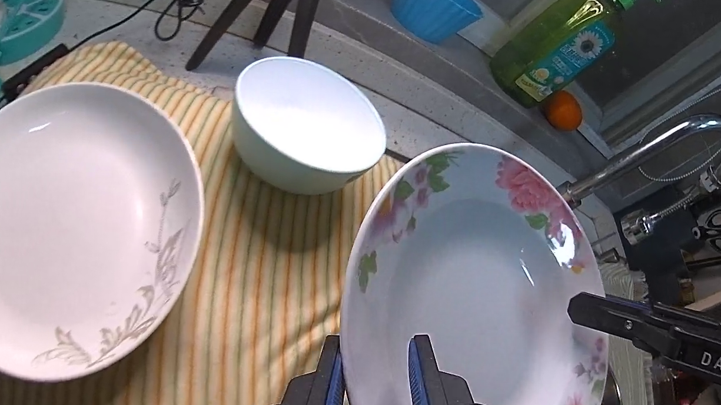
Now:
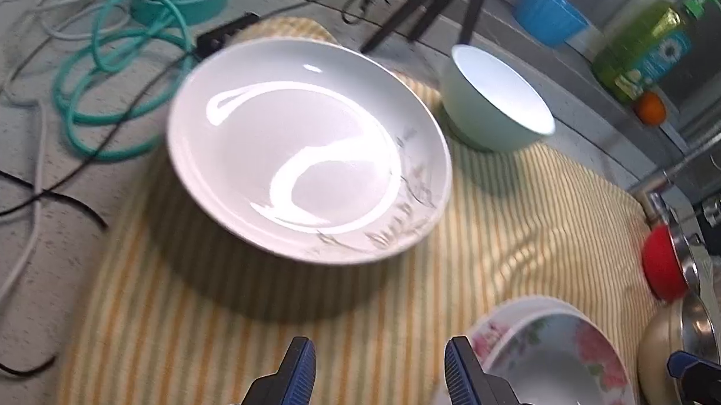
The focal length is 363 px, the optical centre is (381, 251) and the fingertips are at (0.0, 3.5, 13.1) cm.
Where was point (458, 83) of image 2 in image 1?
[237, 117]
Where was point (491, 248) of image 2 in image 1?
[271, 328]
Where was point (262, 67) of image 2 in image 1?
[26, 128]
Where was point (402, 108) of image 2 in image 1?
[170, 156]
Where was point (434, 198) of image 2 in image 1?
[177, 278]
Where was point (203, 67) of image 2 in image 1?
out of view
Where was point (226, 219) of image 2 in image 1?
out of view
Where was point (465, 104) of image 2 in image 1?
[247, 143]
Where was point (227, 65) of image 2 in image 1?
out of view
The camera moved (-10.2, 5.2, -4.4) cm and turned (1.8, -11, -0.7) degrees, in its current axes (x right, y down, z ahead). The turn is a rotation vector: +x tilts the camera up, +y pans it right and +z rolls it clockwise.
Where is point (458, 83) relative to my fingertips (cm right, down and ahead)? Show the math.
Match in image 1: (237, 117)
Lens distortion: too large to triangulate
Estimated depth ≈ 24.2 cm
Right of the camera ≈ 5.7 cm
Down from the camera ≈ -12.4 cm
From the fingertips = (right, down, depth) - fingertips = (5.7, -12.4, 24.2) - (0.0, 3.5, 13.1) = (5.7, -15.9, 11.1) cm
Between the fingers? no
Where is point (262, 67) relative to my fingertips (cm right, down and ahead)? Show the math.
Match in image 1: (26, 128)
Lens distortion: too large to triangulate
Estimated depth ≈ 21.1 cm
Right of the camera ≈ -8.0 cm
Down from the camera ≈ -12.3 cm
From the fingertips = (right, down, depth) - fingertips = (-8.0, -12.3, 21.1) - (0.0, 3.5, 13.1) = (-8.0, -15.8, 8.0) cm
Between the fingers? no
